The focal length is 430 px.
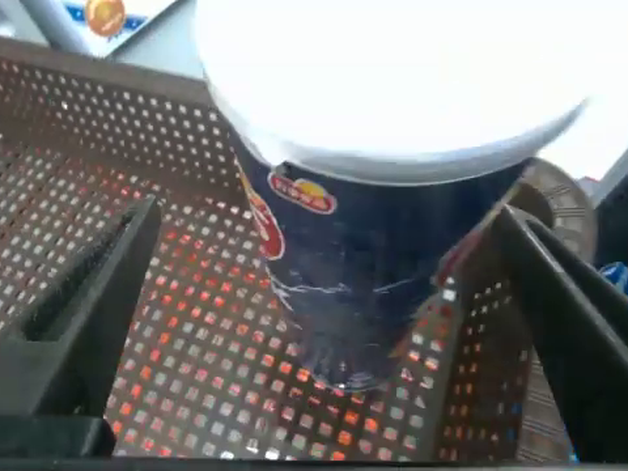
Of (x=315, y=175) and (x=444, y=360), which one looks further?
(x=444, y=360)

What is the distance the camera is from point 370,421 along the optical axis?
0.766 feet

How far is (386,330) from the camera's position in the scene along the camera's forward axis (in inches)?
5.08

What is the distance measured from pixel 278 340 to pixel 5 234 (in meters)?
0.22

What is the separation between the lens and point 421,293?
110 millimetres

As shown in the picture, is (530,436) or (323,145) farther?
(530,436)

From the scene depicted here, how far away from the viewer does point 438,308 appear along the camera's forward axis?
26.4 cm

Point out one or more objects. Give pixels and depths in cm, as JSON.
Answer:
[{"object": "blue can", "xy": [370, 301], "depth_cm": 10.6}]

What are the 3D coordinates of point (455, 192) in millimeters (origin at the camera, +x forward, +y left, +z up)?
(69, -22, 7)

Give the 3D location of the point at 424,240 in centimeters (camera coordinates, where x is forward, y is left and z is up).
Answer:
(8.1, -2.1, -0.1)

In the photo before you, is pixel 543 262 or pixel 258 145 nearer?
pixel 258 145

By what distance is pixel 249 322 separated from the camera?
264mm

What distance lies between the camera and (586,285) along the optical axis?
3.88 inches

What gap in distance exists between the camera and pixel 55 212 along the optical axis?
1.014 feet

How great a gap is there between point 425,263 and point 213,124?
20.6 cm

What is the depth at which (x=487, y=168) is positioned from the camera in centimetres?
6.5

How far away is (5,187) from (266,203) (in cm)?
33.5

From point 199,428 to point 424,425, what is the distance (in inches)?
4.87
